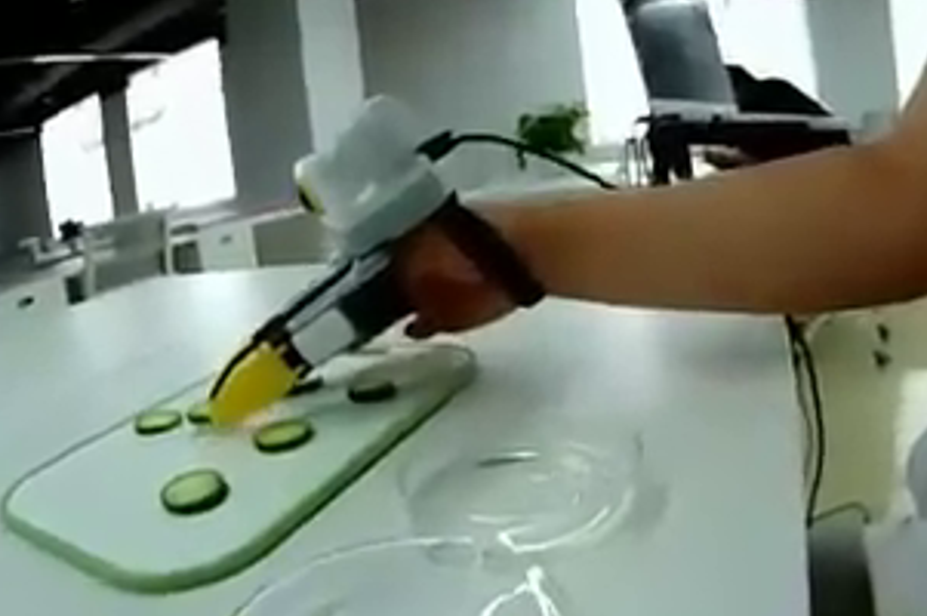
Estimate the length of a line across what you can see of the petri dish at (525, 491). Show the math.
Actual span ≈ 10.0 cm
Edges: (401, 489), (635, 489)
Apparent span = 635 - 401 = 234 px
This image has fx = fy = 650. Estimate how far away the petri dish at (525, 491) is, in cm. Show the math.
Distance from the camera = focal length × actual span / apparent span = 650 × 10.0 / 234 = 27.8 cm
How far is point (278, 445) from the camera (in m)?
0.309
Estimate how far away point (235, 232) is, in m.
3.143
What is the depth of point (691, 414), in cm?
31.9
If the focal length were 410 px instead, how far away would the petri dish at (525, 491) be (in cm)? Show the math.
Distance from the camera = focal length × actual span / apparent span = 410 × 10.0 / 234 = 17.5 cm
